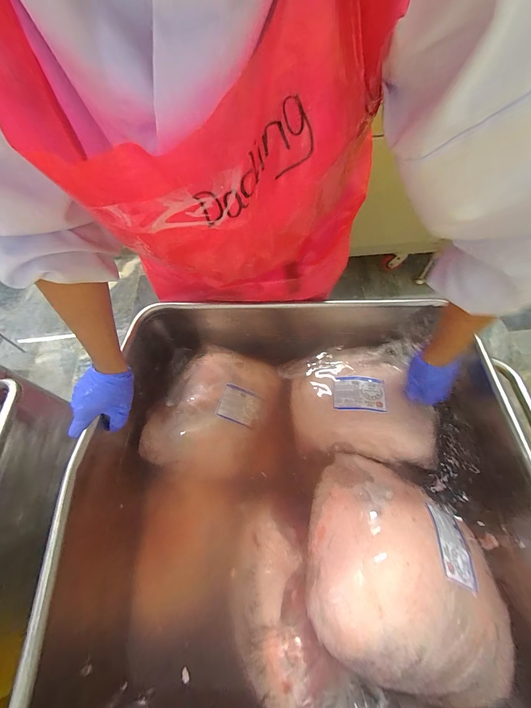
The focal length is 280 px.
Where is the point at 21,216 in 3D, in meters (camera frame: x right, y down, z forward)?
(-0.211, -0.119, 0.243)

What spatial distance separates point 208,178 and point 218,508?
59.8 centimetres

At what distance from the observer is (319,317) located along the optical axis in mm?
726

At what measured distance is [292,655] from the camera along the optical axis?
1.360 ft

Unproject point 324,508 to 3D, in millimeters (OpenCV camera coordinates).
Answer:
(102, 266, 485)

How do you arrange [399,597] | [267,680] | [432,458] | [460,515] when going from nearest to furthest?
[399,597], [267,680], [460,515], [432,458]

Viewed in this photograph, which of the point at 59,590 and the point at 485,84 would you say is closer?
the point at 485,84

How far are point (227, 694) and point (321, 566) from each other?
237 mm

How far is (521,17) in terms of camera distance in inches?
4.12

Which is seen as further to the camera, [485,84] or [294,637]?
[294,637]

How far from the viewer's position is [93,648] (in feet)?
1.374

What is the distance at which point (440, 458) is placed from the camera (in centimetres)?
53.8

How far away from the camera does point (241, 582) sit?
18.96 inches

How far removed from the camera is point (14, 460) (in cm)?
62.7

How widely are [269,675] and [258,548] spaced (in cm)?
15.2

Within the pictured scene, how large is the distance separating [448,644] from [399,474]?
0.732 feet

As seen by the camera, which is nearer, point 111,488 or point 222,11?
point 222,11

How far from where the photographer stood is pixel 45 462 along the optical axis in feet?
2.308

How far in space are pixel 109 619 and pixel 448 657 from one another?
0.500 meters

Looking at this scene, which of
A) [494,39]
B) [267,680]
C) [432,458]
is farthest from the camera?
[432,458]

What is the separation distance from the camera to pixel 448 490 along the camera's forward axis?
50.8cm

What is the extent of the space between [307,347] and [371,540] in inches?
16.89

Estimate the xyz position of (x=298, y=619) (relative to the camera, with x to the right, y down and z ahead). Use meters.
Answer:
(0.051, 0.415, 0.440)
